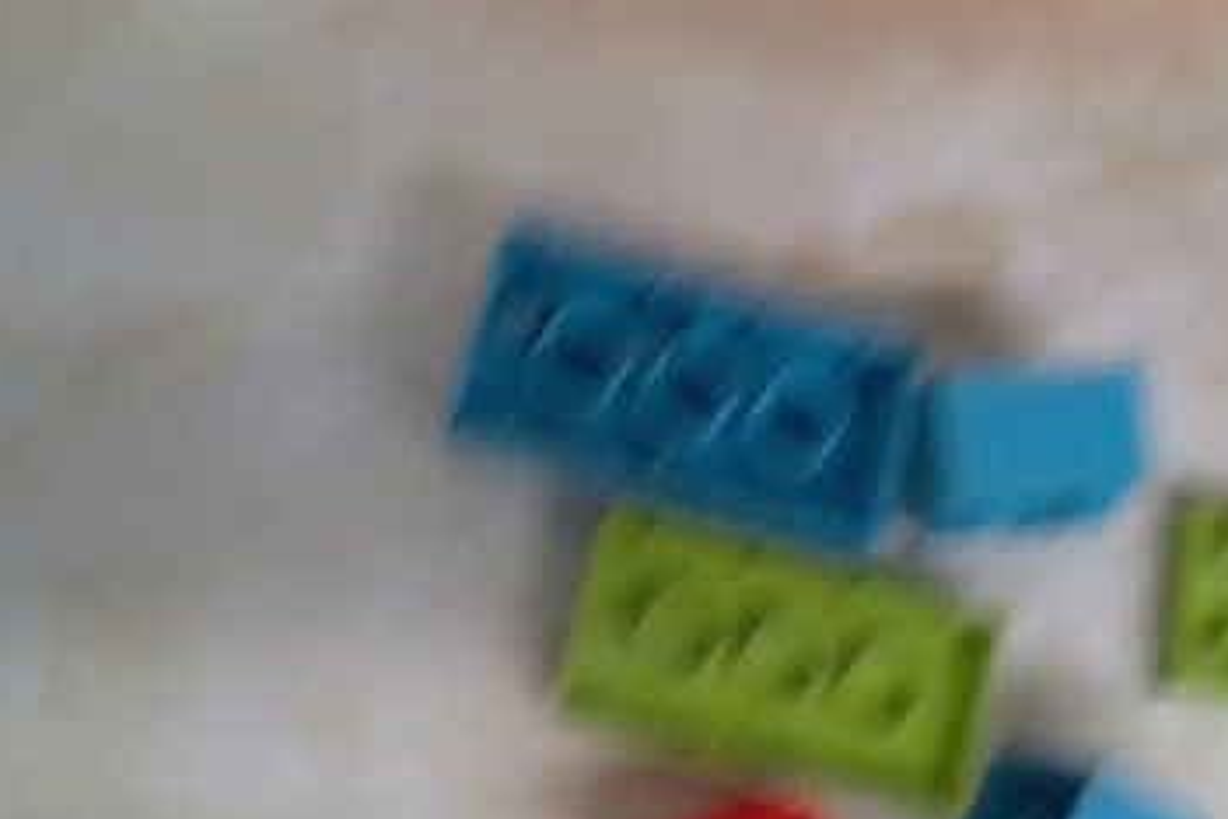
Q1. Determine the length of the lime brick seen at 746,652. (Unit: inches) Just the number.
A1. 2.5

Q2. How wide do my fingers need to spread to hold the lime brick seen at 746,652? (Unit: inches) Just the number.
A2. 1.2

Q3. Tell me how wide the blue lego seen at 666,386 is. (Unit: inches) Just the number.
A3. 1.3

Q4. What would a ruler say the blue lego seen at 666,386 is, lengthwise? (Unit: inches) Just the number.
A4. 2.5

